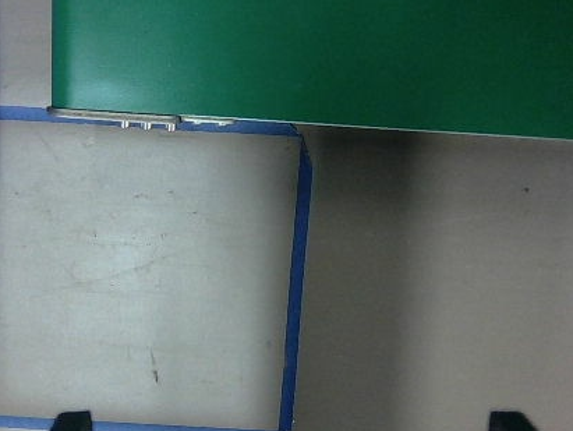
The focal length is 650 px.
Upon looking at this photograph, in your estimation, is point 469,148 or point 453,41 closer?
point 453,41

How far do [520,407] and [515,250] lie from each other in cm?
12.6

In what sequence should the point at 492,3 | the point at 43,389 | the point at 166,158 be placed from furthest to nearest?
the point at 43,389, the point at 166,158, the point at 492,3

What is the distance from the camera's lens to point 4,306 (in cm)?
47.5

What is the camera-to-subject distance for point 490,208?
48.0cm

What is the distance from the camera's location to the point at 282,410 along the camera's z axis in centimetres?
50.5

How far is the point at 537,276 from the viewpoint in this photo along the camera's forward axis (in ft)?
1.62

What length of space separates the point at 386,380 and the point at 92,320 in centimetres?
22.8

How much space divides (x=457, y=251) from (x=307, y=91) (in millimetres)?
182

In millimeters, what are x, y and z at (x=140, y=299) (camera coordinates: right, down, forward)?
(-109, 62, 479)

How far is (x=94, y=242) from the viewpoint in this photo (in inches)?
18.42

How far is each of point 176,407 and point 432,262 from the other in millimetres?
224

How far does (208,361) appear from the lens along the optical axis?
1.618ft

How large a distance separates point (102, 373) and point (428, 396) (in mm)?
250

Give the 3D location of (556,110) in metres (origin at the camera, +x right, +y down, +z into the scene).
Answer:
(0.162, -0.063, 0.397)

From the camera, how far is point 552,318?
50.1 centimetres

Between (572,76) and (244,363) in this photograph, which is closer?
(572,76)

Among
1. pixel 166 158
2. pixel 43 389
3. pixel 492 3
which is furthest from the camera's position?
pixel 43 389

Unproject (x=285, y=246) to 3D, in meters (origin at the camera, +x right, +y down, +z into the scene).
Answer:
(-0.001, 0.022, 0.477)

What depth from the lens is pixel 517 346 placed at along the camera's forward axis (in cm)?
50.5

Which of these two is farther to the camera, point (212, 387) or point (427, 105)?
point (212, 387)

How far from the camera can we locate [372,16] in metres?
0.38

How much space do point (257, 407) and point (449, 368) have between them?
0.15 meters
